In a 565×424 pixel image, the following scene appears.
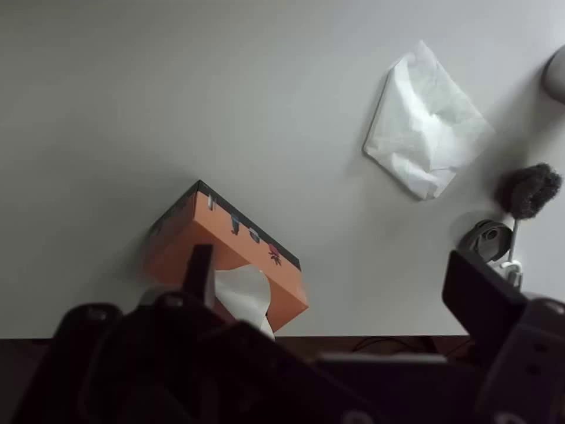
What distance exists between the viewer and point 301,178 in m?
0.687

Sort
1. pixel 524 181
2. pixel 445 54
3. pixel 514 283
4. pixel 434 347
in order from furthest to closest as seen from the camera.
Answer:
1. pixel 434 347
2. pixel 514 283
3. pixel 524 181
4. pixel 445 54

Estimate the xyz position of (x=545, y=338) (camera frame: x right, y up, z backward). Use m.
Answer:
(0.057, -0.028, -0.099)

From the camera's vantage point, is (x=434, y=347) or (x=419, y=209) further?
(x=434, y=347)

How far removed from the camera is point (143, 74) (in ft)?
1.871

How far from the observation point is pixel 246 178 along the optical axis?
2.213ft

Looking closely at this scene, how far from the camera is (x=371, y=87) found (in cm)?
62.2

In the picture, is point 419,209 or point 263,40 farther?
point 419,209

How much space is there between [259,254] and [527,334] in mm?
553

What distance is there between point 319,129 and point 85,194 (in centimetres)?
37.4

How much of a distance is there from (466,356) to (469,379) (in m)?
2.120

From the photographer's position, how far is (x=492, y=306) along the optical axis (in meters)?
0.135

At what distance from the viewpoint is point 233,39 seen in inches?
22.16

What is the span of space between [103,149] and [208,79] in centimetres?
18.7

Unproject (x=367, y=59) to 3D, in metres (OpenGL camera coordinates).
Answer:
(0.115, 0.208, -0.601)

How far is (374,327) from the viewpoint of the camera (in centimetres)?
90.0

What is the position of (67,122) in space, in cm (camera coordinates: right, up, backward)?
(-30.3, 12.7, -59.0)

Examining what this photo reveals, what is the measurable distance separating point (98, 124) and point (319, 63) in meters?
0.321

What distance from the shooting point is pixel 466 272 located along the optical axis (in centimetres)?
15.1

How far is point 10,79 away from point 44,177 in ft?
0.487

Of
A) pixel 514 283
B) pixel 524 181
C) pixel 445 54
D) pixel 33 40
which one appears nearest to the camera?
pixel 33 40

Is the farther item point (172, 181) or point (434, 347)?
point (434, 347)

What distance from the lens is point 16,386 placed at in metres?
1.542
